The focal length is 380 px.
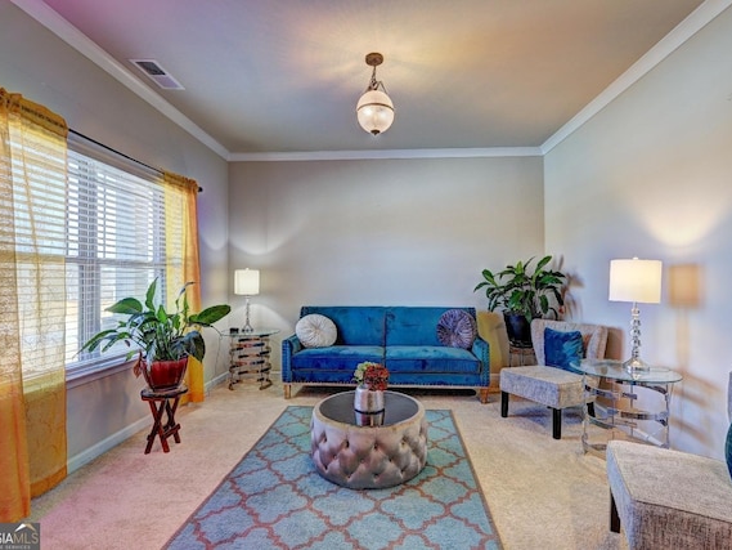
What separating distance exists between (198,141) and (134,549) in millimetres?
3777

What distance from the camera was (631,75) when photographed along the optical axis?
293cm

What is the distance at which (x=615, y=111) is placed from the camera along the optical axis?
3.22 metres

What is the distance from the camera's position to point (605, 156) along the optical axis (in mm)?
3403

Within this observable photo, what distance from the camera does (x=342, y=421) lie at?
240 centimetres

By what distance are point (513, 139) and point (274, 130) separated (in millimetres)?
2764

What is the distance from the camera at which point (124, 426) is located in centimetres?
302

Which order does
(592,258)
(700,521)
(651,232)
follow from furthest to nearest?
(592,258)
(651,232)
(700,521)

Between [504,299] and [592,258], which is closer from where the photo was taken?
[592,258]

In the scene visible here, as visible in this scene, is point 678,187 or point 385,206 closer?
point 678,187

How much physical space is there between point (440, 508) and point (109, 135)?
11.3ft

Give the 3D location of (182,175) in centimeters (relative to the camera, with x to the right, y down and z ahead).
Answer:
(-188, -101, 386)

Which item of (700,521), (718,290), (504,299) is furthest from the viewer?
(504,299)

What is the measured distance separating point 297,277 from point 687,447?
403cm

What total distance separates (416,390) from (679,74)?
3559 millimetres

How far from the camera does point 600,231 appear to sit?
11.5 ft

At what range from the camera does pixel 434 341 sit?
445cm

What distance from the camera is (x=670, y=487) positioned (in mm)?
1481

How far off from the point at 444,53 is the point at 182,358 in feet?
9.73

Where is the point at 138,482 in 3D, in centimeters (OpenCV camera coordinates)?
(-143, 130, 237)

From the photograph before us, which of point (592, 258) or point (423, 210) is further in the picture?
point (423, 210)

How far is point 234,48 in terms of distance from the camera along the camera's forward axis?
2.64 metres

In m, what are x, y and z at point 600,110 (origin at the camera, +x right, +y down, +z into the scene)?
(2.16, -1.52, 3.44)
